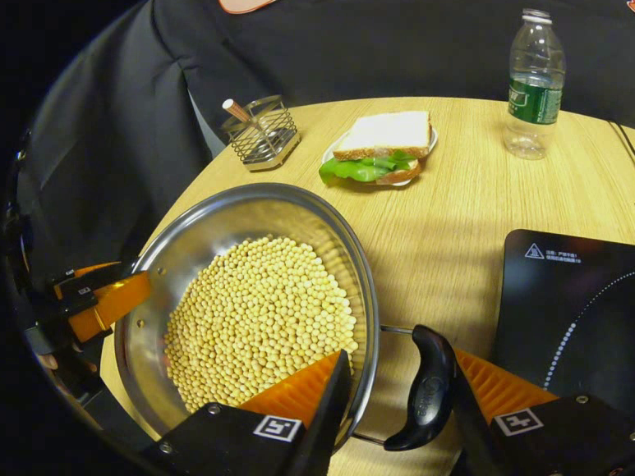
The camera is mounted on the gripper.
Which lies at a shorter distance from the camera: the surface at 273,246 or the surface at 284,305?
the surface at 284,305

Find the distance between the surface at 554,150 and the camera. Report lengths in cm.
23.9cm

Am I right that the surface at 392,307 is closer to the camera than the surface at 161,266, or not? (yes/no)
yes

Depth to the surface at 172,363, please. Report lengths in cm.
21.2cm

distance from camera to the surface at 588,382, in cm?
6.7cm

